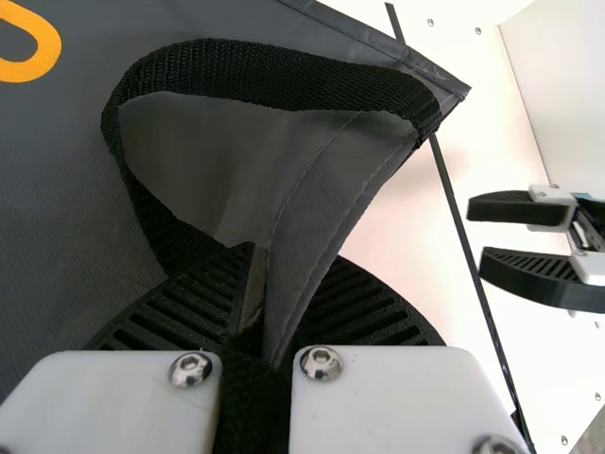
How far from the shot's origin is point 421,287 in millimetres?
438

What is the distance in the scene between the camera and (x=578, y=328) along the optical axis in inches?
24.45

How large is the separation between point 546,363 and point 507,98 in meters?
0.443

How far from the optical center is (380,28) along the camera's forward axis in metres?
0.506

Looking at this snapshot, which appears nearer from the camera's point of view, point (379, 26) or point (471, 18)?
point (379, 26)

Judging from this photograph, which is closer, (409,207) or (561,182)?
(409,207)

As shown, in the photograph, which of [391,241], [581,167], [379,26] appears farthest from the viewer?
[581,167]

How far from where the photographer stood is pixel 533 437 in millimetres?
491

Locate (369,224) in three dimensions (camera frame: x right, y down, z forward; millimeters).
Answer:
(75, 4, 416)

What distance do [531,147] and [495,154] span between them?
129mm

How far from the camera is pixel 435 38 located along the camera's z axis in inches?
22.30

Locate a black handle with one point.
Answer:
(283, 80)

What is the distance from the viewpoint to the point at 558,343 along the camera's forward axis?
57.7cm

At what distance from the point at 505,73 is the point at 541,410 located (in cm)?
55.8

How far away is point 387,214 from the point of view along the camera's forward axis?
43.5 centimetres

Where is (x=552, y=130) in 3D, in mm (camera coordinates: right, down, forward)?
(449, -162, 656)

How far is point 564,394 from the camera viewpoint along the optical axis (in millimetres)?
555

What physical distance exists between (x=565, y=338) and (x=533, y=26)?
539 millimetres
